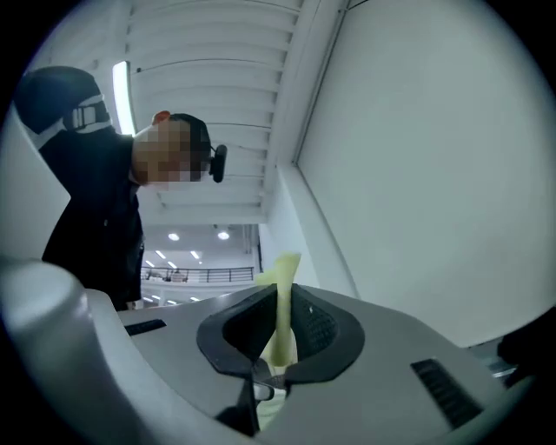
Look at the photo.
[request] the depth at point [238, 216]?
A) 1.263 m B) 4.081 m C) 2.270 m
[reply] C) 2.270 m
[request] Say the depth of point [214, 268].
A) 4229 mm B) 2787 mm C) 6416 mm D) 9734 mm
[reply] C) 6416 mm
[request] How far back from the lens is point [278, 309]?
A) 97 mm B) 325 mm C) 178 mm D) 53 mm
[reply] A) 97 mm
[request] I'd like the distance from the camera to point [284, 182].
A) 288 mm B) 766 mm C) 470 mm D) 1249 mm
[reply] D) 1249 mm
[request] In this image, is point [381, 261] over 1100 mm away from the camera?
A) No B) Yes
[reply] A) No
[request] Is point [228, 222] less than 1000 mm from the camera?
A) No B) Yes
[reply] A) No
